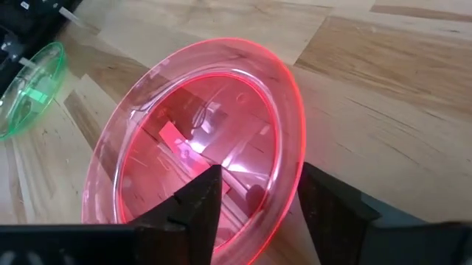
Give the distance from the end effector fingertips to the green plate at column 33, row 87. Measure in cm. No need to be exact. approximately 41cm
